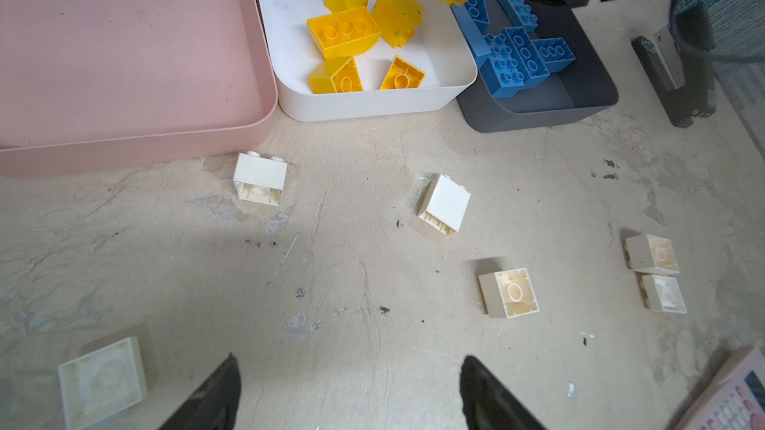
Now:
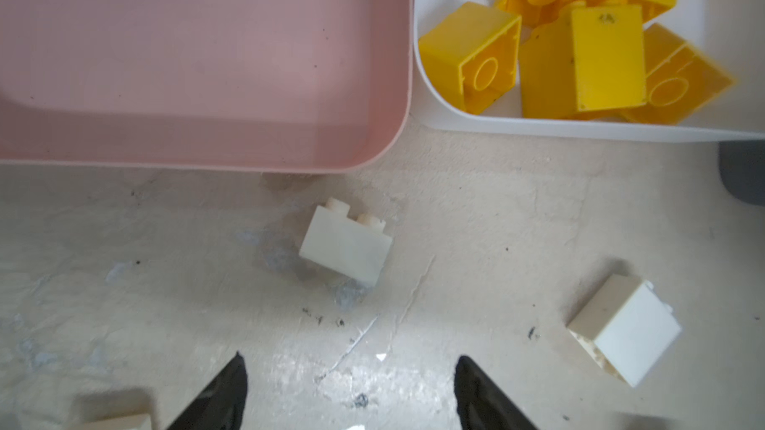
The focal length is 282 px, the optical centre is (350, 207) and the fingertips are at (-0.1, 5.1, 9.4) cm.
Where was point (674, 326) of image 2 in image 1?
[467, 194]
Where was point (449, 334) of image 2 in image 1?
[348, 236]
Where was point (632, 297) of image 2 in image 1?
[438, 182]
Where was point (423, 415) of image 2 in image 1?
[345, 293]
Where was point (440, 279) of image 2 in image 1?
[332, 204]
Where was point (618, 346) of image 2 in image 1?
[440, 208]
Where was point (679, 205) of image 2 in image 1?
[453, 140]
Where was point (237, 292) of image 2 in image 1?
[195, 238]
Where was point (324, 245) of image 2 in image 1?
[248, 171]
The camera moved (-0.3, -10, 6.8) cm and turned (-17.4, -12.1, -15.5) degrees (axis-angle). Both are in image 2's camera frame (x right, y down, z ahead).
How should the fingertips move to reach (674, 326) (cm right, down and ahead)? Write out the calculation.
In image 1: (467, 194)
Lens distortion: small
Corrected for the turn = (467, 194) rotated by (17.4, 12.1, 15.5) degrees = (564, 145)
Disparity in y = 145 - 326 = -181 px
Pixels from centre = 145 - 207 = -62 px
Depth = (focal length * move down - pixels from centre * move ahead) / disparity = (282 * (-10) - (-62) * 6.8) / (-181) = (-2820 - (-421.6)) / (-181) = -2398.4 / (-181) = 13.3 cm
Right of the camera ≈ 15.4 cm
Down from the camera ≈ 5.3 cm
Offset = (right, down, depth) - fingertips = (15.4, 5.3, 13.3) - (-0.1, 5.1, 9.4) = (15.5, 0.2, 3.9) cm
Is that point where the fingertips would close? no
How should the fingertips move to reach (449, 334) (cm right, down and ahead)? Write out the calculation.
In image 1: (348, 236)
Lens distortion: small
Corrected for the turn = (348, 236) rotated by (17.4, 12.1, 15.5) degrees = (412, 157)
Disparity in y = 157 - 334 = -177 px
Pixels from centre = 157 - 207 = -50 px
Depth = (focal length * move down - pixels from centre * move ahead) / disparity = (282 * (-10) - (-50) * 6.8) / (-177) = (-2820 - (-340)) / (-177) = -2480 / (-177) = 14.0 cm
Right of the camera ≈ 5.0 cm
Down from the camera ≈ 6.0 cm
Offset = (right, down, depth) - fingertips = (5.0, 6.0, 14.0) - (-0.1, 5.1, 9.4) = (5.1, 0.9, 4.6) cm
Is that point where the fingertips would close? no
